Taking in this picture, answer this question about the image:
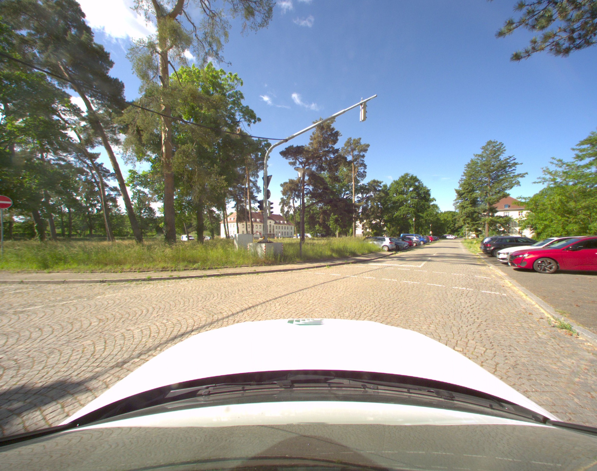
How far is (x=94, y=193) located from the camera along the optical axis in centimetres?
3815

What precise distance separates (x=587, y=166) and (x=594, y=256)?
1372 cm

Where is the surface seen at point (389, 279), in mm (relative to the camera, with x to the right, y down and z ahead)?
(2927, 1520, 7555)

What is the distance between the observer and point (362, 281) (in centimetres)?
730

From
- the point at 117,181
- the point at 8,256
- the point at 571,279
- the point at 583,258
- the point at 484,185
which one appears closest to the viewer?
the point at 571,279

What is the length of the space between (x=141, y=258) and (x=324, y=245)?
1099cm

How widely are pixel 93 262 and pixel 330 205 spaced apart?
21868 mm

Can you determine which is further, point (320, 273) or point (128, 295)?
point (320, 273)

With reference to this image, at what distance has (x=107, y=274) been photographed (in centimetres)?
892

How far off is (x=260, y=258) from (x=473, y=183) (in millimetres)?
82508

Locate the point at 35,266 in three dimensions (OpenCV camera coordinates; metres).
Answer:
(-11.45, 1.38, 9.58)

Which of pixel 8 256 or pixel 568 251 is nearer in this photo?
pixel 568 251

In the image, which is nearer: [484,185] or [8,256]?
[8,256]

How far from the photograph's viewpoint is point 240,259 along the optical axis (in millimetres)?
11426

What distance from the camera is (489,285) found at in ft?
22.9

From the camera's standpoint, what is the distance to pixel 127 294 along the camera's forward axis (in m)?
6.12

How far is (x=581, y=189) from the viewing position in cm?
1579

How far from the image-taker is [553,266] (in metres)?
8.73

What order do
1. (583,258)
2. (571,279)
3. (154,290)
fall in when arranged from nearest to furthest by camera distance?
(154,290), (571,279), (583,258)

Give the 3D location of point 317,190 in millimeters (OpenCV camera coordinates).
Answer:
(1604, -4665, 24136)

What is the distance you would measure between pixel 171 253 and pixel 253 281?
5.26 meters

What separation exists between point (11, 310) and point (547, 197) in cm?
2869

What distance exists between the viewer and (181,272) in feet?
31.1
